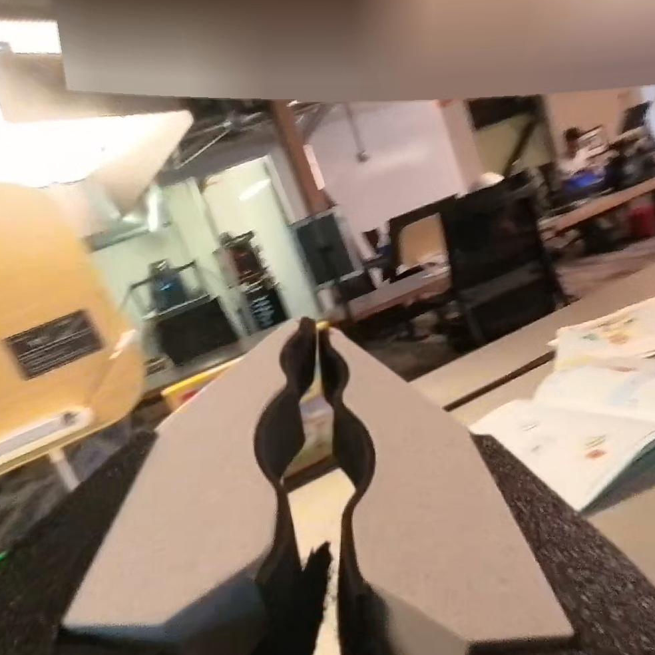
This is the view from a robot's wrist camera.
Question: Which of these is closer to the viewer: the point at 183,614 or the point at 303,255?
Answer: point at 183,614

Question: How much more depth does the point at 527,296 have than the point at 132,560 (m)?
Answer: 2.39

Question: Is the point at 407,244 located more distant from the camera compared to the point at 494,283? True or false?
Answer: true

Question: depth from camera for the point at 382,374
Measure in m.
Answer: 0.11

